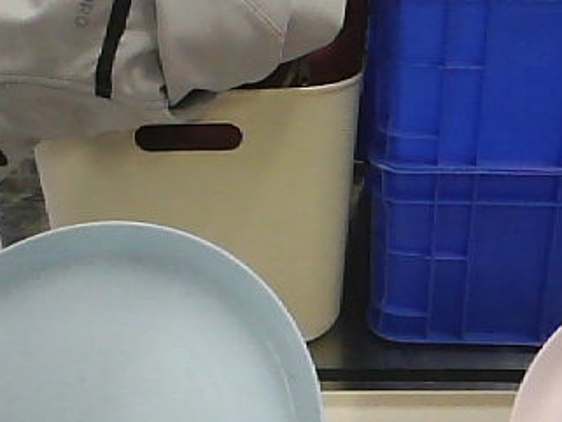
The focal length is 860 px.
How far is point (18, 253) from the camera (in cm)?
37.7
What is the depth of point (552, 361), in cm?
39.0
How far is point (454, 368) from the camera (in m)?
0.70
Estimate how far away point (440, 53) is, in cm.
61.2
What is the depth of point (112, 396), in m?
0.37
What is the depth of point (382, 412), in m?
0.64
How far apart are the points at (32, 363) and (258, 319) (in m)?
0.10
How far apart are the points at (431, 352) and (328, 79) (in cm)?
24.4
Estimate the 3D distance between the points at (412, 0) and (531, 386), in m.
0.31
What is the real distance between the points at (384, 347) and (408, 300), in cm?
4.9
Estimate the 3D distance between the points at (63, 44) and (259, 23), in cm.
11.5
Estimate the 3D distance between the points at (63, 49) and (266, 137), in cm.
17.2
